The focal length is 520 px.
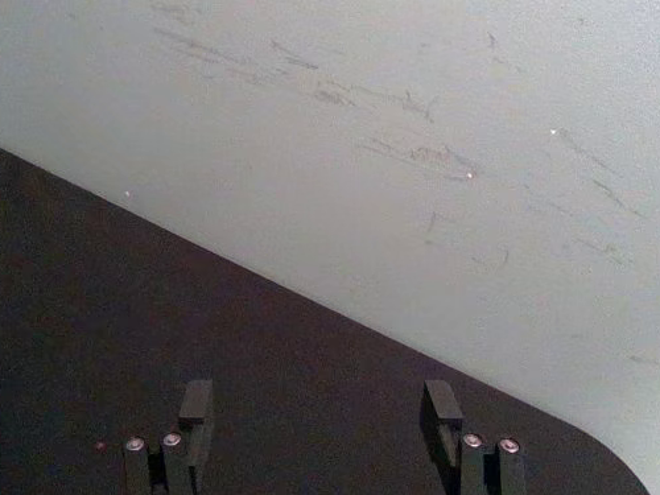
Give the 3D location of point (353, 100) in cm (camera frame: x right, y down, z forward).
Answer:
(1.7, -11.1, 39.1)

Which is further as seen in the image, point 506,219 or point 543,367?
point 543,367

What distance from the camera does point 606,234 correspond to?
0.391m

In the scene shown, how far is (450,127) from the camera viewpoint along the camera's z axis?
1.260ft

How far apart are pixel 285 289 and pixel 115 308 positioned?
0.147 m

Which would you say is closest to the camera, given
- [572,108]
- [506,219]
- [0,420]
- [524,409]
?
[0,420]

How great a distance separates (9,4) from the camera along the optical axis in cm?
41.7

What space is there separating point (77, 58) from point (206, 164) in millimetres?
143

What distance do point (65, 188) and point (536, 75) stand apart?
1.279ft

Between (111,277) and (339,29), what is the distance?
247 millimetres

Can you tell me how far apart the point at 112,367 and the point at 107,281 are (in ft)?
0.271

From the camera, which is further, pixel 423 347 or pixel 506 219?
pixel 423 347

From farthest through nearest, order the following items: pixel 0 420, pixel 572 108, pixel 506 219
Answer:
pixel 506 219 > pixel 572 108 > pixel 0 420

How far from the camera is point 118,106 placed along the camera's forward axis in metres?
0.433

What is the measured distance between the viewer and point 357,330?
0.436 meters

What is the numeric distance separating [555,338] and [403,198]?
0.167 m

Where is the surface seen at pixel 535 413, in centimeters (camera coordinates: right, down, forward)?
(16.6, 13.5, 43.5)

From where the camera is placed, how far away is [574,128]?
36.8cm

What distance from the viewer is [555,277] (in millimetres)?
411

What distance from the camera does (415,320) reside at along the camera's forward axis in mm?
450

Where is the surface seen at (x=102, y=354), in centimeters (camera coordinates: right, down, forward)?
(-14.0, 6.6, 31.2)

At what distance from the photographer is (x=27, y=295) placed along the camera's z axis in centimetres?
32.5

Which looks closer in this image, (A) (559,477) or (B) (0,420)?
(B) (0,420)
